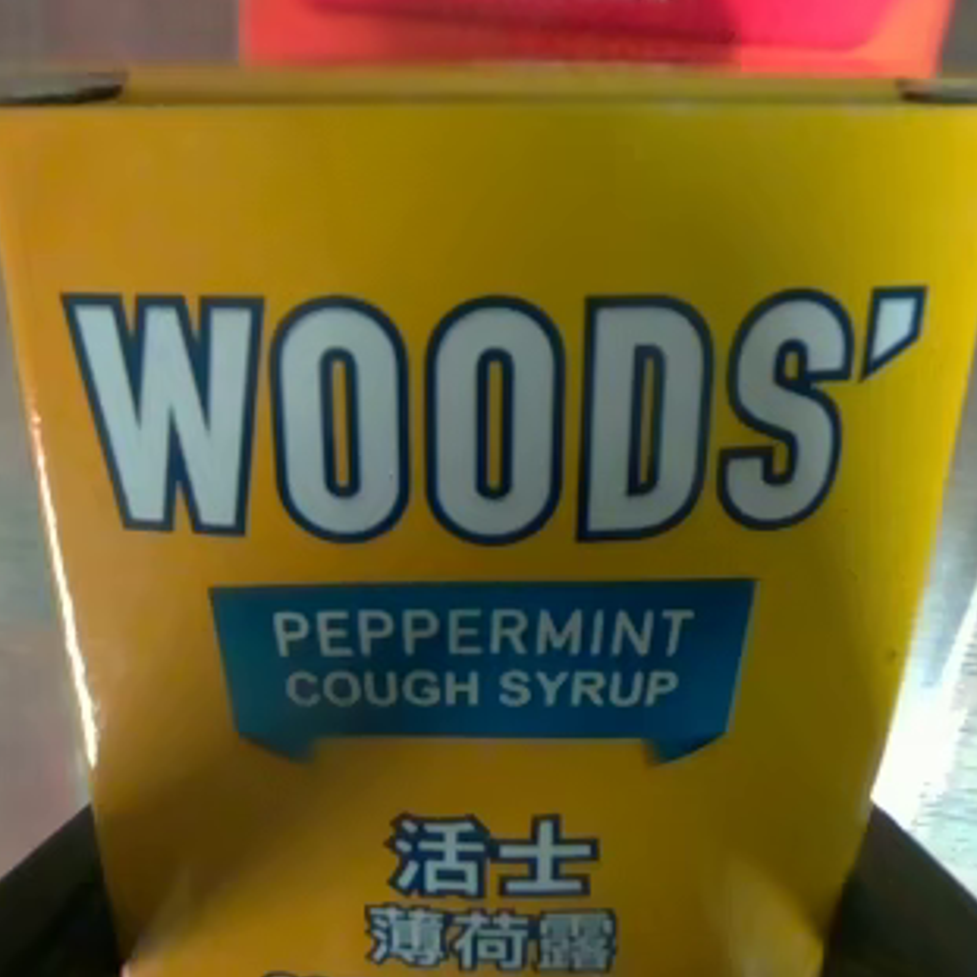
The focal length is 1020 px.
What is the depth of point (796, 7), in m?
0.094
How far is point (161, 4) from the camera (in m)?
0.148
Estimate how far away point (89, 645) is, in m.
0.065
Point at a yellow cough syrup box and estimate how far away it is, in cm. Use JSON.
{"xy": [491, 343], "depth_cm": 5.7}
